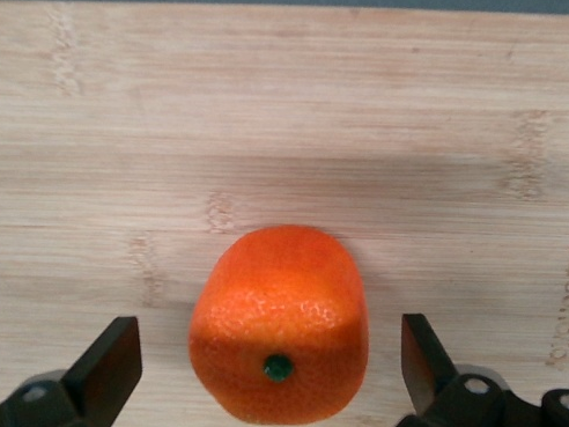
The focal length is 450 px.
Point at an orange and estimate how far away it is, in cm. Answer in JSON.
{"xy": [280, 325], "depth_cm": 14.1}
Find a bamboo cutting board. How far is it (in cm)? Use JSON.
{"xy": [478, 152], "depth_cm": 17.8}
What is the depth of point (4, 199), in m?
0.19
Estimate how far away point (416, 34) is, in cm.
16.7
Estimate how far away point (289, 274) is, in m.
0.15
